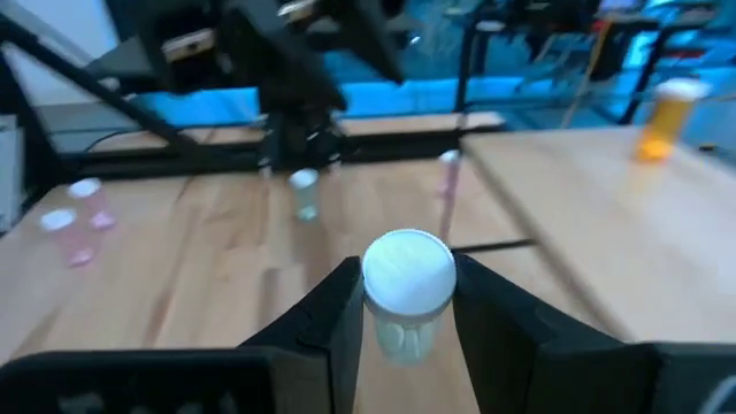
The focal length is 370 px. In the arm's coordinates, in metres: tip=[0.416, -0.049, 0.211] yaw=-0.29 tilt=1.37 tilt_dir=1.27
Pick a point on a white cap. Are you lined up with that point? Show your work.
White cap: at (407, 276)
Where the gripper would land if lowered straight down: (411, 272)
Gap right in the picture ~ -0.003 m
Gap up in the picture ~ -0.008 m
Picture right, in the arm's axes = (cos(yaw), sin(yaw)) = (cos(-0.29), sin(-0.29)) = (0.958, -0.286)
Picture up, in the arm's axes = (-sin(yaw), cos(yaw)) = (0.286, 0.958)
Move = gap right * picture right + gap up * picture up = -0.003 * (0.958, -0.286) + (-0.008) * (0.286, 0.958) = (-0.005, -0.007) m
Goal = tip + move = (0.416, -0.049) + (-0.005, -0.007) = (0.411, -0.056) m
Distance to move = sqrt((-0.005)**2 + (-0.007)**2) = 0.009 m
Lined up (within 0.02 m)? 0.009 < 0.02, so yes
